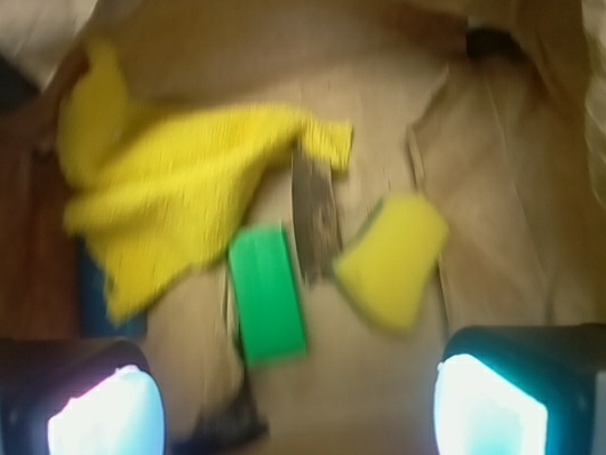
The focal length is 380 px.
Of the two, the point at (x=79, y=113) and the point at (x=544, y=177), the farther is the point at (x=544, y=177).
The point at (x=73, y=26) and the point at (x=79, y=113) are 4.5 cm apart.
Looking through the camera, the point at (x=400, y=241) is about 17.0 cm away.
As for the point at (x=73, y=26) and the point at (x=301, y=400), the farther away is the point at (x=301, y=400).
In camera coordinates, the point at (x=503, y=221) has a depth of 19.4 cm.
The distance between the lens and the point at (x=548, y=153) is 18.8 cm.
